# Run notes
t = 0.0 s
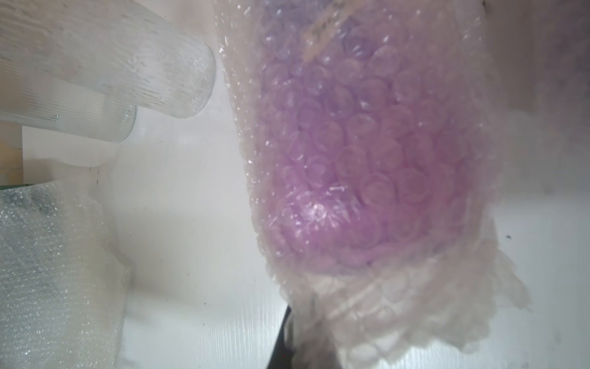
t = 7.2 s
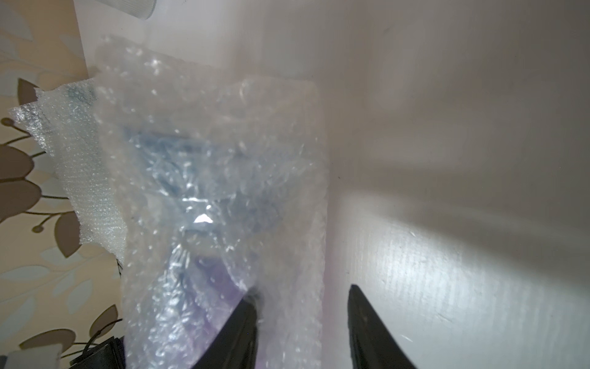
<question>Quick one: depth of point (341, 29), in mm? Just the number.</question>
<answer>117</answer>
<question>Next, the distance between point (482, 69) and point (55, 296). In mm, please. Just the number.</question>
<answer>911</answer>
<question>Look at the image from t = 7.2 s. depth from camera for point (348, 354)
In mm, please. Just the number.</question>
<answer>154</answer>
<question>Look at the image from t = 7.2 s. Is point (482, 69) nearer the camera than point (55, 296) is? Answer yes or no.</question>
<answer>yes</answer>
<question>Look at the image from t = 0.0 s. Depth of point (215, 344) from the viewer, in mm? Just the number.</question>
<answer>233</answer>
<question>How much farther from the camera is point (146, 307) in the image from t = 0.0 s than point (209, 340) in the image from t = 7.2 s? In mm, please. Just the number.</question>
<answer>181</answer>
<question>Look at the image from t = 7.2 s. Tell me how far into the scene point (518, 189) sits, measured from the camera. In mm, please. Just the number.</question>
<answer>88</answer>
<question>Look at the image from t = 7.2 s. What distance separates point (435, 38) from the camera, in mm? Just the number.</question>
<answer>94</answer>
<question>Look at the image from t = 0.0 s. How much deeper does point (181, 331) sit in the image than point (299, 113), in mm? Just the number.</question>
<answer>177</answer>
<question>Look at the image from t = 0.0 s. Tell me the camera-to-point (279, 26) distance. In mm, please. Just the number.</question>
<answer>84</answer>
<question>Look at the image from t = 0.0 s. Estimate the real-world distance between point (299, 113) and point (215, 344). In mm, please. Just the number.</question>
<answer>251</answer>
